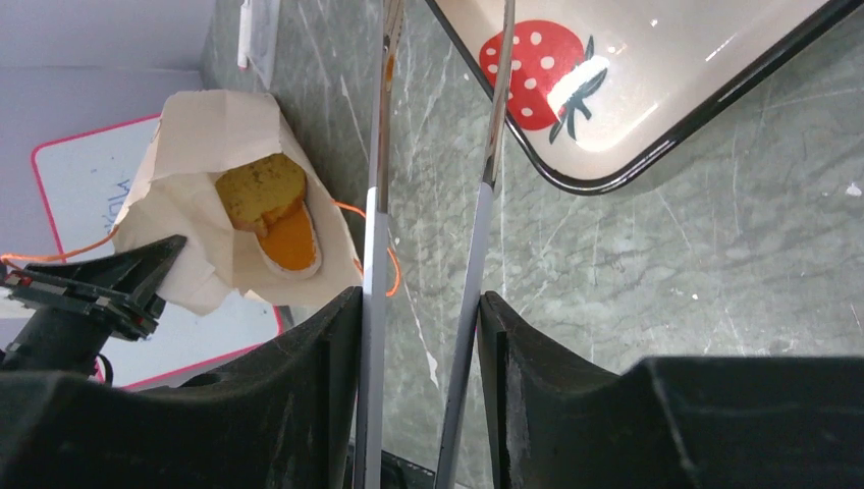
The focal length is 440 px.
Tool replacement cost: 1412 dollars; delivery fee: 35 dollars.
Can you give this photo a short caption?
A robot works over a grey surface with a strawberry-decorated tray and an open paper bag of food-like pieces.
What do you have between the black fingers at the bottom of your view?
Two long, thin metal strips, like tongs
Is the fingertip distance to the tray @ column 663, row 83 shorter than 10 centimetres? Reply YES or NO.
NO.
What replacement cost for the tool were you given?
The tool replacement cost is 1412 dollars.
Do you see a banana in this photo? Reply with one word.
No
